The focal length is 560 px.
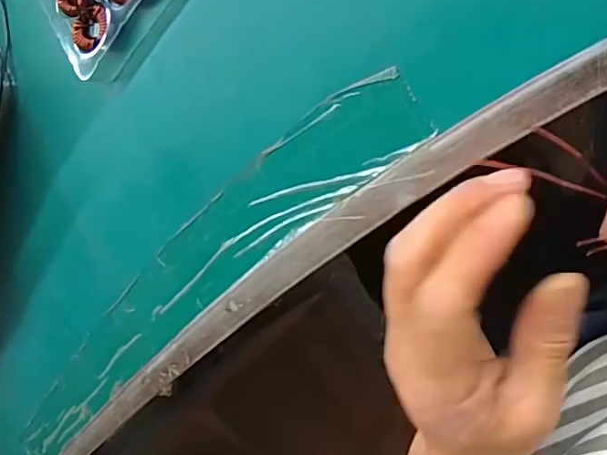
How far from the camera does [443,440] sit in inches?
8.08

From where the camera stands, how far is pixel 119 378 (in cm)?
38.2

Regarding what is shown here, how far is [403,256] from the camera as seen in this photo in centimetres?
20.1

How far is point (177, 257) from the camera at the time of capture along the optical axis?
0.33 m

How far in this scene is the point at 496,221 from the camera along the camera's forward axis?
0.17 metres

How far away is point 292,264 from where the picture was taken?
292 mm

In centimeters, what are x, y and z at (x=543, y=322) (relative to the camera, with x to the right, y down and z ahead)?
(8.6, 3.4, 18.7)

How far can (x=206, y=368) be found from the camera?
1.11m

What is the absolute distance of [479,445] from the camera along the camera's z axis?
206 millimetres

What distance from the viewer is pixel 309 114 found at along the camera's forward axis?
0.27 metres
